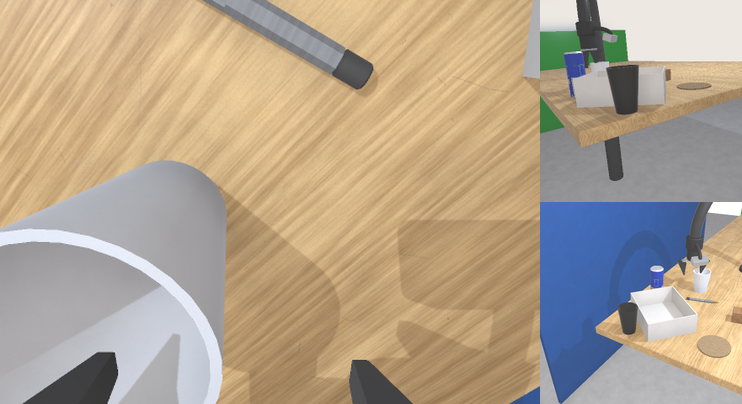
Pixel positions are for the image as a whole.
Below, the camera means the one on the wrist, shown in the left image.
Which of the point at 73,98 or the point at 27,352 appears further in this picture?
the point at 73,98

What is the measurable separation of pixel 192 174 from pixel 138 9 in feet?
0.216

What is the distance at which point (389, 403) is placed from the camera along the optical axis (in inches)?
3.60

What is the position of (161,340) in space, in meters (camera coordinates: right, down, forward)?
(-0.040, 0.051, 0.139)

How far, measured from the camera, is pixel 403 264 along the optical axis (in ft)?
0.601

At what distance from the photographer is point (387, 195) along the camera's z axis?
0.170m

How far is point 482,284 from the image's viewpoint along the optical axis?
0.611 ft

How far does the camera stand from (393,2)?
140mm

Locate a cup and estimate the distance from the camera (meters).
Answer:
(113,296), 0.153 meters

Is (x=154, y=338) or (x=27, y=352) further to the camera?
(x=154, y=338)

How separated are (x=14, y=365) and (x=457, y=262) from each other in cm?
18.2

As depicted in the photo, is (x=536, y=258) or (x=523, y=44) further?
(x=536, y=258)

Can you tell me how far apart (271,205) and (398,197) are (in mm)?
57

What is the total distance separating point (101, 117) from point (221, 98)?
2.06 inches

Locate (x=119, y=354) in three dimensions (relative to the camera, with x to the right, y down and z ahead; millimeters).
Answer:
(-53, 55, 134)

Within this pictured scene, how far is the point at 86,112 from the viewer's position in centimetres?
15.9

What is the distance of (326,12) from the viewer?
142 millimetres

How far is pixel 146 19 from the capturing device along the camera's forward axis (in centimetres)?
14.5
